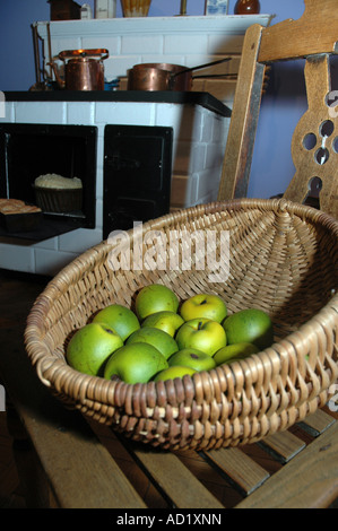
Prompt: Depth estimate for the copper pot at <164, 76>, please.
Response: roughly 1.70 m

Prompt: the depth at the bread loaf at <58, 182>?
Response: roughly 1.83 m

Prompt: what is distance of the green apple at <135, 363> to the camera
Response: roughly 0.72 m

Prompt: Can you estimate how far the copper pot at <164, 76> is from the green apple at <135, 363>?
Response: roughly 1.22 m

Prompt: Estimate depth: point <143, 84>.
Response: roughly 1.70 m

